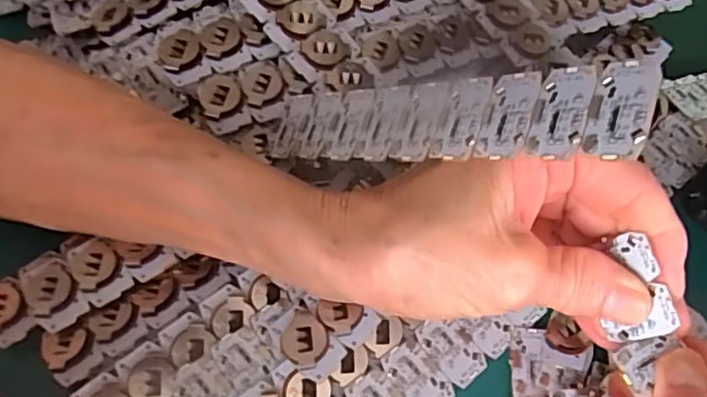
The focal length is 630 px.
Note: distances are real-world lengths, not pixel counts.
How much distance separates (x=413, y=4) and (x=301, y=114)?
8.6cm

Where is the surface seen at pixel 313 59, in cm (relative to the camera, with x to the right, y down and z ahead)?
(-1.6, -6.1, 28.1)

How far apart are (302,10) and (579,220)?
0.155 meters

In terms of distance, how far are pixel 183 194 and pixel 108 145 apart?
0.111 ft

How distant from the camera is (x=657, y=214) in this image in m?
0.198

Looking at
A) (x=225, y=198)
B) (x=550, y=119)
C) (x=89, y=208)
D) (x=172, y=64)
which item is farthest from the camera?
(x=172, y=64)

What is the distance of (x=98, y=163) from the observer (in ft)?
0.797

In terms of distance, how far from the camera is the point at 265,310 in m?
0.259

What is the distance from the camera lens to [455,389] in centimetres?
24.9

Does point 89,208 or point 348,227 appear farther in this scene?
point 89,208

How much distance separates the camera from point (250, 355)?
252 mm

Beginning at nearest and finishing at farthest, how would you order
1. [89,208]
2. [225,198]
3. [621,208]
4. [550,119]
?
1. [550,119]
2. [621,208]
3. [225,198]
4. [89,208]

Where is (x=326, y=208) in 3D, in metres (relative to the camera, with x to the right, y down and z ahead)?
(-0.008, 0.003, 0.219)

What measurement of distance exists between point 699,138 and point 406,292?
200mm

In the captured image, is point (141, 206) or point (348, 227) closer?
point (348, 227)

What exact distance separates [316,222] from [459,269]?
5.3 cm

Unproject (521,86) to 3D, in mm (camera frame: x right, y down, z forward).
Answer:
(52, -35, 190)

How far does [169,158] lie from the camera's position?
9.26 inches

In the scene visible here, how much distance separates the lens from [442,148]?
0.667 ft

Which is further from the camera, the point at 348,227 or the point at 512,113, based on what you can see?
the point at 348,227

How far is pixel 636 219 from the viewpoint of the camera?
20.1cm

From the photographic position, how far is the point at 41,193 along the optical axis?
25.5 cm

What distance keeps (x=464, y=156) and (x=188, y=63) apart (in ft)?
0.475
